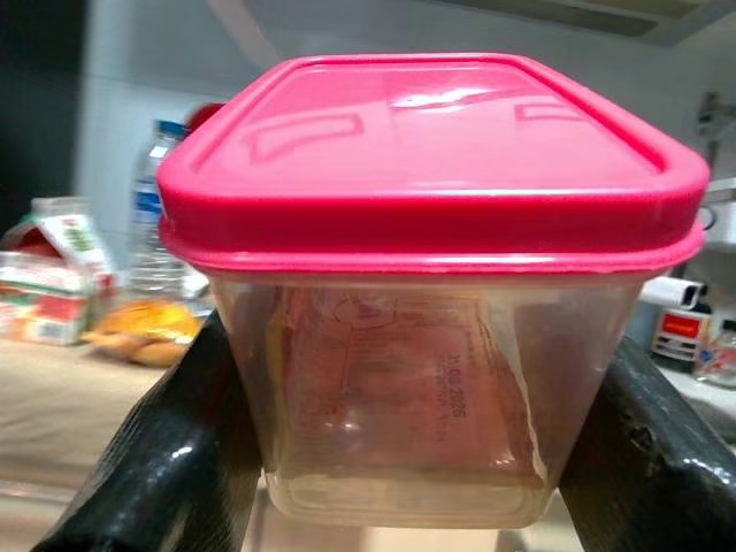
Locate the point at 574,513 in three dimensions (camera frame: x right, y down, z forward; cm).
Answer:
(3.2, 3.8, 7.2)

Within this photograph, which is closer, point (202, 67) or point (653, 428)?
point (653, 428)

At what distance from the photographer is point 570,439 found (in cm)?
6.7

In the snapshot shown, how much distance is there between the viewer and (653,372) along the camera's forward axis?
0.207ft

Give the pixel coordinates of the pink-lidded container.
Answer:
[431,286]

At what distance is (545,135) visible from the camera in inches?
2.50

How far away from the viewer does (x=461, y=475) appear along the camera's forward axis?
0.257 ft

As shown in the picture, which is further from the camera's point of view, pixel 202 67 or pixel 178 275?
pixel 202 67

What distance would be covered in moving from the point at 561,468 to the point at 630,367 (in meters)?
0.020

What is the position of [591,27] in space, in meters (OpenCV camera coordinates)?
(0.408, -0.445, 0.848)

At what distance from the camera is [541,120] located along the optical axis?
6.8 centimetres

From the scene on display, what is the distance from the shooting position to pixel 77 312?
1.153ft

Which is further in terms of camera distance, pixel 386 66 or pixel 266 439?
pixel 386 66

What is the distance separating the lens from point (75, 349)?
1.133ft

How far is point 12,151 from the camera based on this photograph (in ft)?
2.601

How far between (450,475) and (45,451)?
1.066 ft

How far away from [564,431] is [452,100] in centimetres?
5.4

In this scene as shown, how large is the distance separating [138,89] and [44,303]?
26.34 inches
